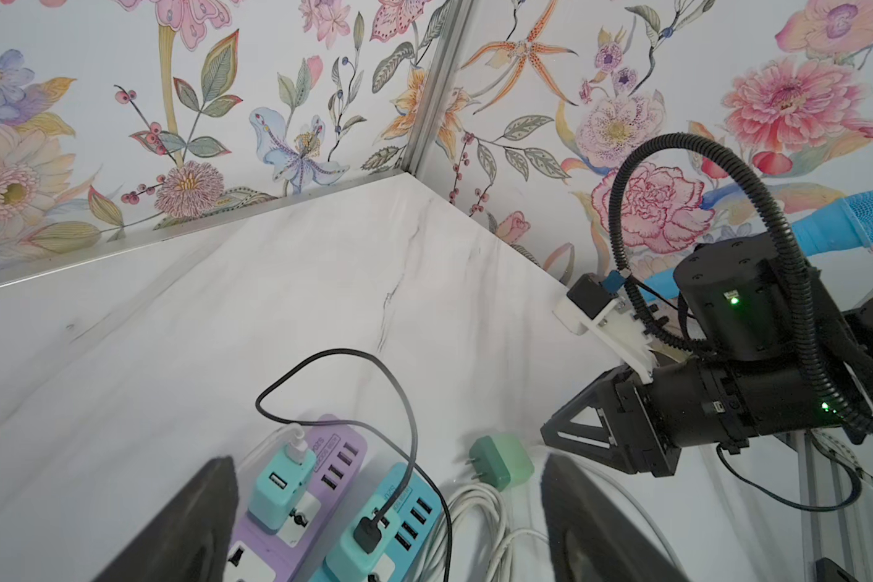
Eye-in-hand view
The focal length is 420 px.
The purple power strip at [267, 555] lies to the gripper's left.
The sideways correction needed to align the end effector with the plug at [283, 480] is 70 mm left.
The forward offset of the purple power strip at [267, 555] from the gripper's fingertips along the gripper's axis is 96 mm.
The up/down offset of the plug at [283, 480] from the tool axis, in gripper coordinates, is 161 mm down.
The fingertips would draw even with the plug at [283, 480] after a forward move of 114 mm.
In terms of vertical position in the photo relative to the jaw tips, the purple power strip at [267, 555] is further down.
